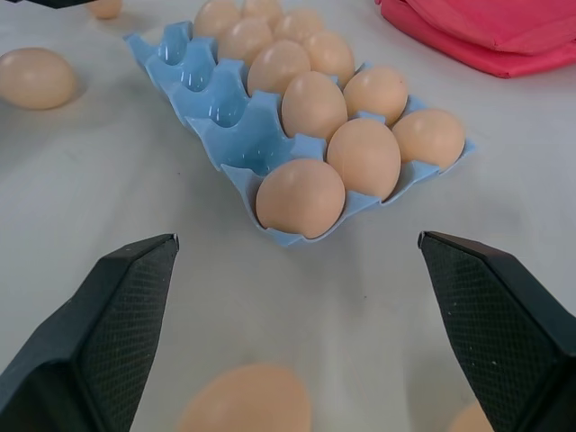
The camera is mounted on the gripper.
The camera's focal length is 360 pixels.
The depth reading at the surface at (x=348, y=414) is five inches.
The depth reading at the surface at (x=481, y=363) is three inches.
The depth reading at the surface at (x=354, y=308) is six inches.
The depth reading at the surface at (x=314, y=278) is seven inches.
